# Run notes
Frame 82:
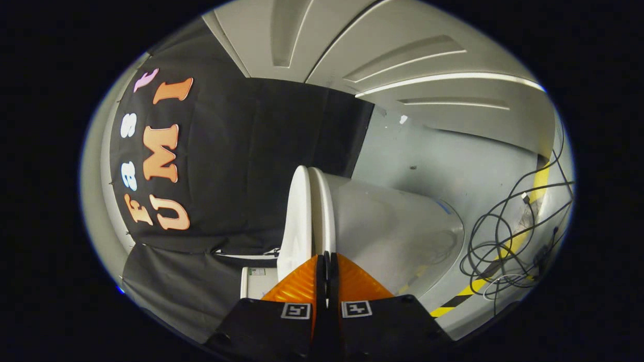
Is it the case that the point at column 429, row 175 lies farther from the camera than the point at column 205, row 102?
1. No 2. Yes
1.
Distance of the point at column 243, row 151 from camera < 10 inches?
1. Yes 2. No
2.
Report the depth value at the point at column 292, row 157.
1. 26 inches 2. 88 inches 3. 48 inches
1.
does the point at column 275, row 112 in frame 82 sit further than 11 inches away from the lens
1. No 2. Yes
2.
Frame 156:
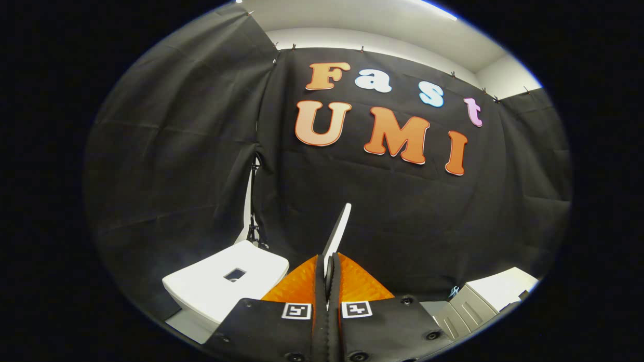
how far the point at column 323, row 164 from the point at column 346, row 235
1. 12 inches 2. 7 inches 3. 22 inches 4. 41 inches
3.
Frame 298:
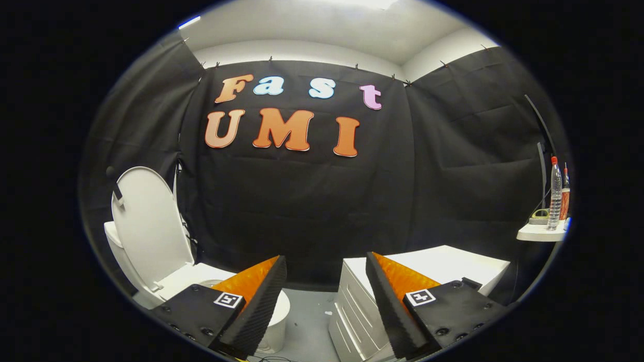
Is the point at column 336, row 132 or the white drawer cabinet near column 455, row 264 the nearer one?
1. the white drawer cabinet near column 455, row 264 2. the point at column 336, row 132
1.
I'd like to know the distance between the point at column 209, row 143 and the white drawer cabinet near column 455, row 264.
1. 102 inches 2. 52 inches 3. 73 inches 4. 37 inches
3.
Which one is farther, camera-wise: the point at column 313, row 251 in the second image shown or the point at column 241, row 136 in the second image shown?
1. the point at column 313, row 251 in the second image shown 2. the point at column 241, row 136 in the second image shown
1.
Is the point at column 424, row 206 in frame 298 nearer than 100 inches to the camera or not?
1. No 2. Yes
2.
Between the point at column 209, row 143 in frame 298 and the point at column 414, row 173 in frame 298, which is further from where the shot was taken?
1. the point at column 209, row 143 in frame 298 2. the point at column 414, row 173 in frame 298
2.
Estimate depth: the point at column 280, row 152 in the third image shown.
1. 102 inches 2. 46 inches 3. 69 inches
2.
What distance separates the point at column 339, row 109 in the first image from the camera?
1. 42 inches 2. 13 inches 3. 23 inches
3.
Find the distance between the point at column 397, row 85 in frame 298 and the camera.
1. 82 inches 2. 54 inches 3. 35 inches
2.
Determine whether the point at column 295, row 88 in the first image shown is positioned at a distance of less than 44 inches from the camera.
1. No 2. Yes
2.
